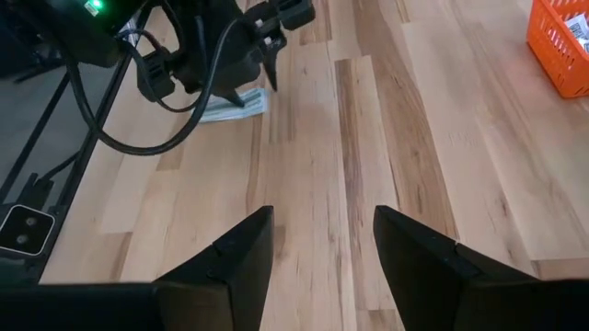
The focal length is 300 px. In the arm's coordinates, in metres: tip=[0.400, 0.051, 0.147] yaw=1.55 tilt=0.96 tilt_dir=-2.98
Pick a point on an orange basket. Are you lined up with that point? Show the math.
Orange basket: at (563, 56)
Going straight down, the gripper lands at: (361, 292)
Error right in the picture ≈ 0.197 m
Error up in the picture ≈ 0.180 m
Picture right, in the arm's axes = (cos(yaw), sin(yaw)) = (cos(1.55), sin(1.55)) = (0.021, 1.000)
Picture up, in the arm's axes = (-sin(yaw), cos(yaw)) = (-1.000, 0.021)
Move = error right × picture right + error up × picture up = 0.197 × (0.021, 1.000) + 0.180 × (-1.000, 0.021) = (-0.176, 0.201) m
Goal = tip + move = (0.400, 0.051) + (-0.176, 0.201) = (0.224, 0.252) m
Distance to move = √((-0.176)² + 0.201²) = 0.267 m
Lined up (within 0.02 m)? 0.267 ≥ 0.02, so no
